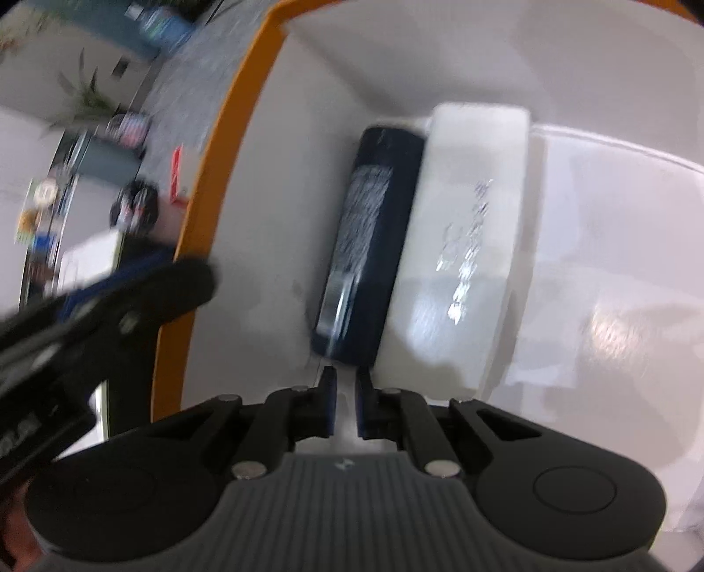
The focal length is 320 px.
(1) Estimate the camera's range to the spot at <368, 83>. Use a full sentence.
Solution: The estimated depth of the spot at <368, 83> from the camera is 17.5 centimeters.
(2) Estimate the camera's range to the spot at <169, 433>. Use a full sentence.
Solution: The estimated depth of the spot at <169, 433> from the camera is 7.0 centimeters.
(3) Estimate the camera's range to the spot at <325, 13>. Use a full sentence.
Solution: The estimated depth of the spot at <325, 13> from the camera is 12.0 centimeters.
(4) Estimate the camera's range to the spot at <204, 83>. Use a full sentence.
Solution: The estimated depth of the spot at <204, 83> from the camera is 130.5 centimeters.
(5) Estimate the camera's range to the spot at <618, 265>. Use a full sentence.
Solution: The estimated depth of the spot at <618, 265> from the camera is 13.8 centimeters.
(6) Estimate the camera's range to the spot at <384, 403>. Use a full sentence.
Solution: The estimated depth of the spot at <384, 403> from the camera is 9.7 centimeters.
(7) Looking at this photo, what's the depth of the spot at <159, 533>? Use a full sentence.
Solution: The spot at <159, 533> has a depth from the camera of 3.5 centimeters.
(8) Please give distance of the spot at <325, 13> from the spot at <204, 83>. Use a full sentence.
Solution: The distance separating the spot at <325, 13> and the spot at <204, 83> is roughly 167.8 centimeters.
